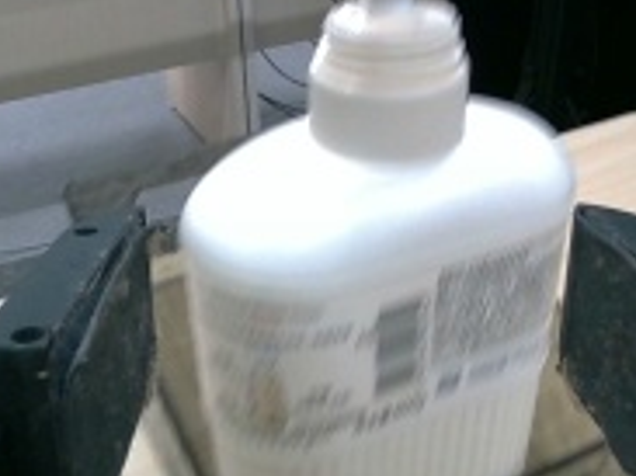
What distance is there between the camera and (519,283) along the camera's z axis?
0.183 metres

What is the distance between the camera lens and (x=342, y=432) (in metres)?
0.187

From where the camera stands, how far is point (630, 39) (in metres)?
1.333

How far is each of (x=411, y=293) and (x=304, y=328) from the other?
26 millimetres

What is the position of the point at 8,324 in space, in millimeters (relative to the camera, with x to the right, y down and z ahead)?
(-29, 8, 72)

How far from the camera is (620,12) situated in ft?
4.364

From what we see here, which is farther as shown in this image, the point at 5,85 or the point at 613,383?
the point at 5,85

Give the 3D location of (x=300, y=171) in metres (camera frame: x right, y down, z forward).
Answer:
(-0.004, -0.015, 0.171)

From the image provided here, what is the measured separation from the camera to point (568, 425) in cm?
24.6

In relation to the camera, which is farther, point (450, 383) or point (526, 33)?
point (526, 33)

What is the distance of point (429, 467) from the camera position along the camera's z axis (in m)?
0.207

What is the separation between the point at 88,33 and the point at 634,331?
160.1 centimetres

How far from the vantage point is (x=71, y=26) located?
1515 millimetres

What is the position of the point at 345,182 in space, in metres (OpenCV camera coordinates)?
(0.006, -0.012, 0.167)

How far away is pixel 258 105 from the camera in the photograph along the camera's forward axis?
72.42 inches

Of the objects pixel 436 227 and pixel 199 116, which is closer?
pixel 436 227

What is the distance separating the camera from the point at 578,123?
1486 millimetres

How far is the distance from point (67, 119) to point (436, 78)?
236.6 centimetres

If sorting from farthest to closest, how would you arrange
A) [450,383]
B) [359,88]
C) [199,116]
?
[199,116] > [450,383] > [359,88]

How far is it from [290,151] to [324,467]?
8.0 centimetres

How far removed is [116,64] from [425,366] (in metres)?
1.540

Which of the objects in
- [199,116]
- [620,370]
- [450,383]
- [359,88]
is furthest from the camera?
[199,116]
